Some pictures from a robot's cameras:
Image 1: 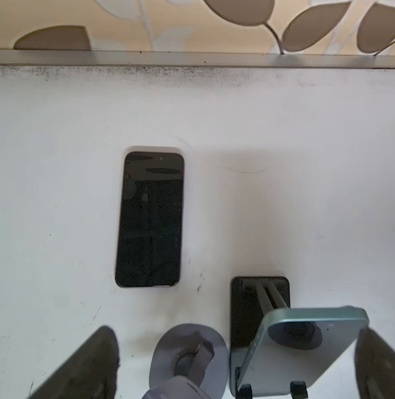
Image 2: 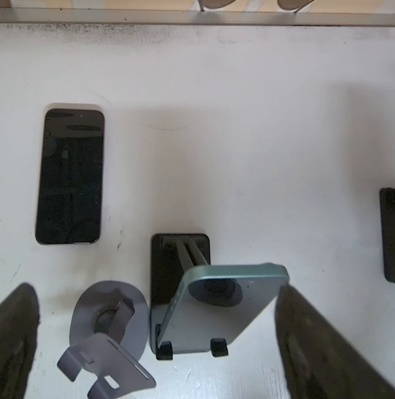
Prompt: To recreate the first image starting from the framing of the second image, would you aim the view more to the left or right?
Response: Left.

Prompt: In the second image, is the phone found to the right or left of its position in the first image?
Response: Left.

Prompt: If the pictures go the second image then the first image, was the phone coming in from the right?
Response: No.

